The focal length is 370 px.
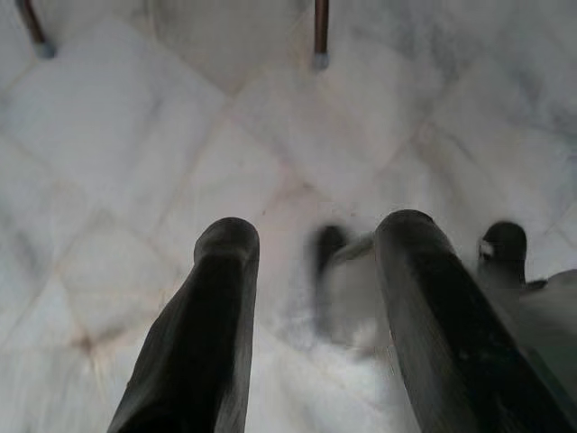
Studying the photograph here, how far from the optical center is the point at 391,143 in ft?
1.925

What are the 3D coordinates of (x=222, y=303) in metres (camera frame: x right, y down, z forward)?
(-0.012, 0.015, 0.064)

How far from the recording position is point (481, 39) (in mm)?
574

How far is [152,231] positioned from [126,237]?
0.150 feet

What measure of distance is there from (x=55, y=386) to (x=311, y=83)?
2.185 ft

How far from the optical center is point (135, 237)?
61.0 cm

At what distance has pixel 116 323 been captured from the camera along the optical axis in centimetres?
61.6

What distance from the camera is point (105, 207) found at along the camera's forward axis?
610 mm

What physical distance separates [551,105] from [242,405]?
2.265ft

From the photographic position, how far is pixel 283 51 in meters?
0.586

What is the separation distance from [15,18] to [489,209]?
0.834 meters

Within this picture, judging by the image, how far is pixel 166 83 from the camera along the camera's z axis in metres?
0.597

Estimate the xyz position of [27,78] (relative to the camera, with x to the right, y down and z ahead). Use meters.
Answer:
(-0.437, -0.230, 0.607)

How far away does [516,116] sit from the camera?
57.9 cm
